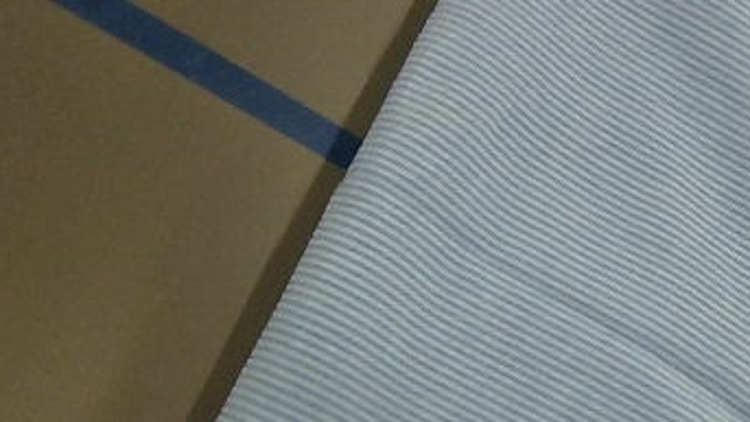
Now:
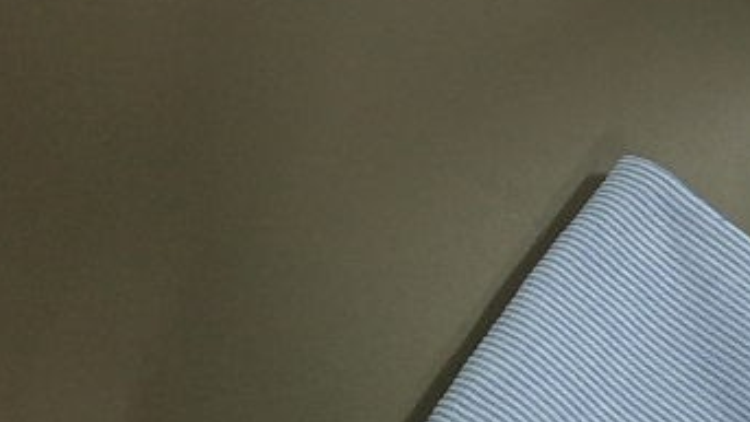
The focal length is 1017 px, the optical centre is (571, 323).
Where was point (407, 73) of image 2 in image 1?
out of view
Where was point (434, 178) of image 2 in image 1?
out of view
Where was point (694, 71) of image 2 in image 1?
out of view
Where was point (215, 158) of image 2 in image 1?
out of view
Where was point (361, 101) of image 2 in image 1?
out of view
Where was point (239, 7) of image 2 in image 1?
out of view
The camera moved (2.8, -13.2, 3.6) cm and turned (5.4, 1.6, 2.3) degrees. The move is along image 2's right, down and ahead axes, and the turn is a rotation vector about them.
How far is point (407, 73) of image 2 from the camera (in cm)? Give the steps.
In image 1: out of view, so can't triangulate
Estimated depth: about 31.0 cm
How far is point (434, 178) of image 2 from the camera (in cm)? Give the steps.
In image 1: out of view, so can't triangulate
Estimated depth: about 30.8 cm
